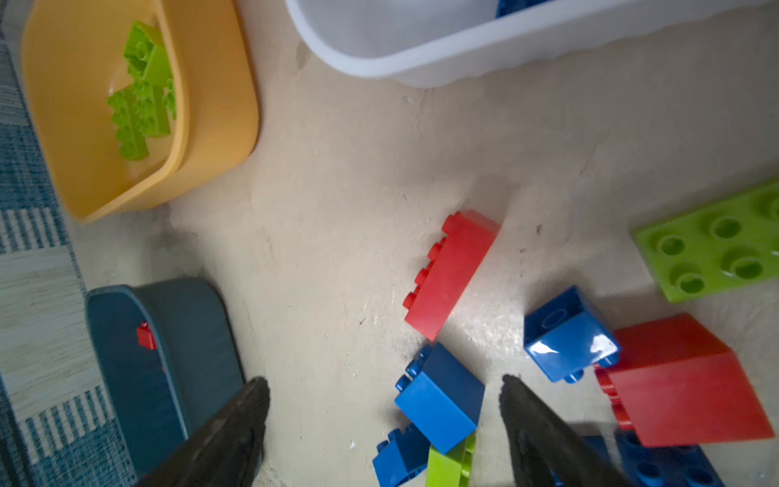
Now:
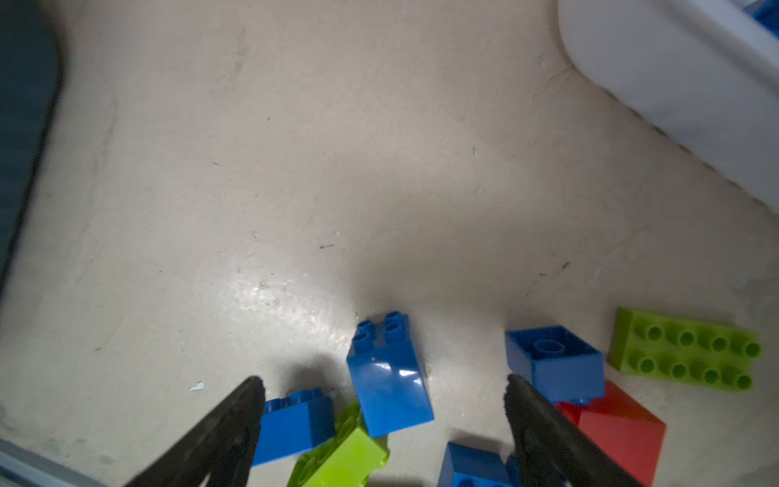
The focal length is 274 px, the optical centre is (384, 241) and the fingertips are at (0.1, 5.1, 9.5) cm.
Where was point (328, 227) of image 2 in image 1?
[357, 308]
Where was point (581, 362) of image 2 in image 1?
[573, 325]
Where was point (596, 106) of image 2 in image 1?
[466, 90]
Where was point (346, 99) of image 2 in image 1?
[321, 224]
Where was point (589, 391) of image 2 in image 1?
[600, 352]
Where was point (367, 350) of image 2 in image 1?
[405, 388]
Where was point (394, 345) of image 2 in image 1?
[416, 380]
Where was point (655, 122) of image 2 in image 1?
[515, 65]
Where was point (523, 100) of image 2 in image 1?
[412, 136]
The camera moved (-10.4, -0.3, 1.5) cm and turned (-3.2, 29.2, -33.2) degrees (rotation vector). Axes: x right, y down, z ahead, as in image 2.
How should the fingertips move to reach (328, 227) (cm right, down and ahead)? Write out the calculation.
In image 1: (357, 308)
Lens distortion: small
With the camera's turn undone = (357, 308) rotated by (3.2, -29.2, 33.2) degrees = (164, 229)
Shift in x = 164 - 328 = -164 px
Pixels from centre = 164 - 384 = -220 px
Depth = (focal length * move right - pixels from centre * move ahead) / shift = (274 * (-10.4) - (-220) * 1.5) / (-164) = (-2849.6 - (-330)) / (-164) = -2519.6 / (-164) = 15.4 cm
Right of the camera = (x - centre x) * depth / focal length = (328 - 384) * 15.4 / 274 = -3.1 cm
Down from the camera = (y - centre y) * depth / focal length = (227 - 241) * 15.4 / 274 = -0.8 cm
From the fingertips = (right, down, depth) - fingertips = (-3.1, -0.8, 15.4) - (0.1, 5.1, 9.5) = (-3.2, -5.9, 5.9) cm
Would the fingertips close on that exact spot? no
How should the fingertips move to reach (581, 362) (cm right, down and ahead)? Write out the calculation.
In image 1: (573, 325)
Lens distortion: small
With the camera's turn undone = (573, 325) rotated by (3.2, -29.2, 33.2) degrees = (357, 338)
Shift in x = 357 - 581 = -224 px
Pixels from centre = 357 - 384 = -27 px
Depth = (focal length * move right - pixels from centre * move ahead) / shift = (274 * (-10.4) - (-27) * 1.5) / (-224) = (-2849.6 - (-40.5)) / (-224) = -2809.1 / (-224) = 12.5 cm
Right of the camera: about 9.0 cm
Down from the camera: about 5.2 cm
From the fingertips = (right, down, depth) - fingertips = (9.0, 5.2, 12.5) - (0.1, 5.1, 9.5) = (8.9, 0.1, 3.0) cm
Would the fingertips close on that exact spot? no
